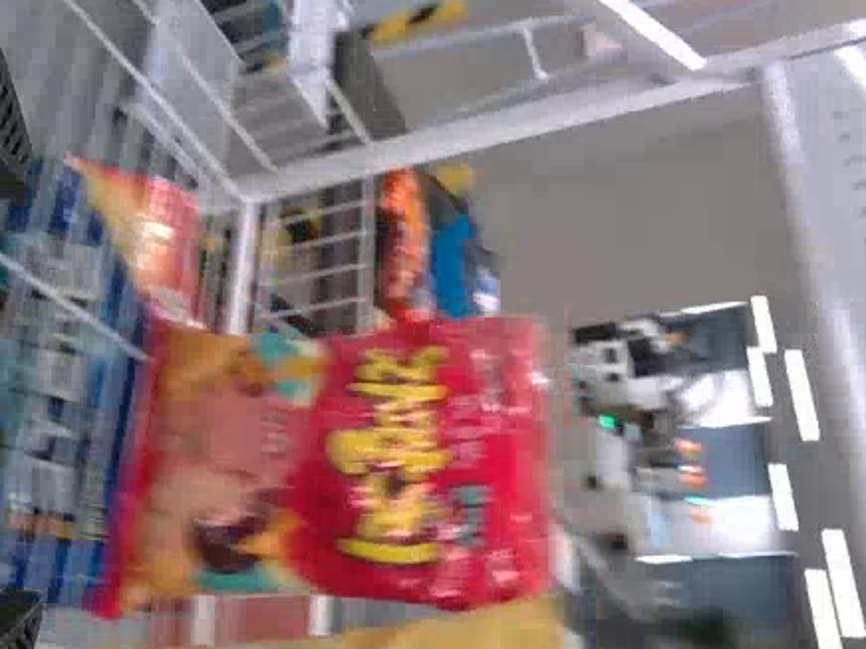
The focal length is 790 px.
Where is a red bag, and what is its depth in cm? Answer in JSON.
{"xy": [382, 459], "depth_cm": 38.0}
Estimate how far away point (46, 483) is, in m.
0.43
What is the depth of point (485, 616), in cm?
33.6
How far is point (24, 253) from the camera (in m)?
0.45
